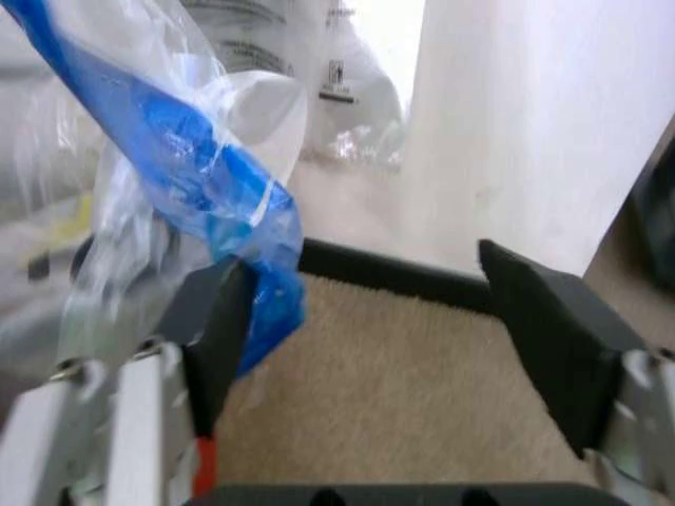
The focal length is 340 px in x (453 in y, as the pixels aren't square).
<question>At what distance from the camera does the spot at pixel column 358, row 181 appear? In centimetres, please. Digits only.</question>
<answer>47.7</answer>
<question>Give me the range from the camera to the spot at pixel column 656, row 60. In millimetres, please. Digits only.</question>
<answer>365</answer>
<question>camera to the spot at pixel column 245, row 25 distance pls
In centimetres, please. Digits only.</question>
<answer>37.0</answer>
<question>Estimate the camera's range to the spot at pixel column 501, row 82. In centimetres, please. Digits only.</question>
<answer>39.4</answer>
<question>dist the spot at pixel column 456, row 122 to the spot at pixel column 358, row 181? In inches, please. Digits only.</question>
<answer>5.4</answer>
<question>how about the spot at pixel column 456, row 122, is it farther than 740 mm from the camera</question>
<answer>Nope</answer>
